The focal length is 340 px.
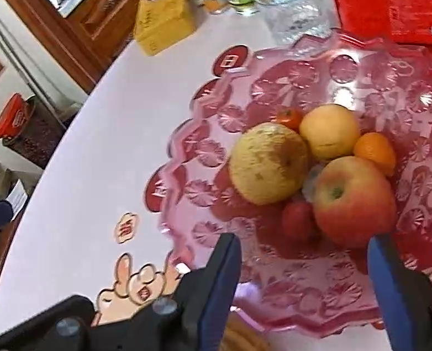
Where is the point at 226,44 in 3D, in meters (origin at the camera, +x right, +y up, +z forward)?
(0.008, 0.194, 0.479)

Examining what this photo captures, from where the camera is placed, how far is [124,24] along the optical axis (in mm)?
1382

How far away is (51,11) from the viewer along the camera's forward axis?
40.59 inches

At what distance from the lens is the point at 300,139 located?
0.281 m

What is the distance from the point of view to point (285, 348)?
243 mm

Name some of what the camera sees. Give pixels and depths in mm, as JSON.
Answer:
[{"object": "apple", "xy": [354, 199], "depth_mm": 214}, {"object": "pear", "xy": [268, 163], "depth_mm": 260}]

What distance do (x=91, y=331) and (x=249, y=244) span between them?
0.675 feet

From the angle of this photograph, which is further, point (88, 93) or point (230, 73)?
point (88, 93)

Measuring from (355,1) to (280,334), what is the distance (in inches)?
13.08

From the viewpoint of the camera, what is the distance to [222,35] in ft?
1.627

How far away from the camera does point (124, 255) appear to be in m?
0.371

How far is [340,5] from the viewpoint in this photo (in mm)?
322

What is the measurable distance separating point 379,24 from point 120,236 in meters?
0.382

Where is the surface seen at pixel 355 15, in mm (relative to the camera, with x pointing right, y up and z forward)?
(146, 177, 317)

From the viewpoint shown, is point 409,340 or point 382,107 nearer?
point 409,340

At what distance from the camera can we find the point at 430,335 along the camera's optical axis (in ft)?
0.204

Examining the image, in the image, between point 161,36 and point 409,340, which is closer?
point 409,340

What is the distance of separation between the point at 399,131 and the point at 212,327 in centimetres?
25.6
